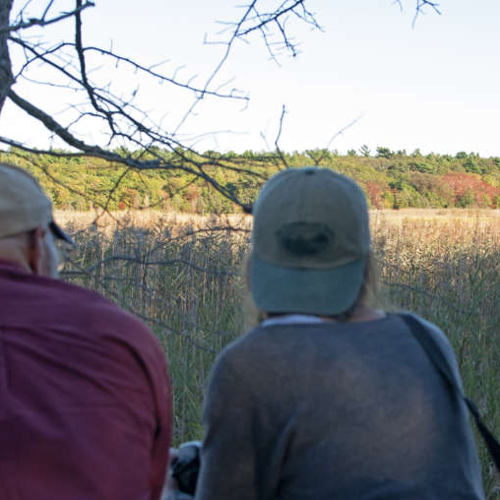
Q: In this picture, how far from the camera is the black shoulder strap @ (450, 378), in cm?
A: 160.9
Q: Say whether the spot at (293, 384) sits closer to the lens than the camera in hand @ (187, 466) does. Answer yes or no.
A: Yes
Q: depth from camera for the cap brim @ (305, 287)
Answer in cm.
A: 160.8
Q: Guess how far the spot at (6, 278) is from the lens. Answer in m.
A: 1.569
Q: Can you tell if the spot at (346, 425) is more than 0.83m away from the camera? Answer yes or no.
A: Yes
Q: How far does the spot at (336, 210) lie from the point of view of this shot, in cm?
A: 163.7
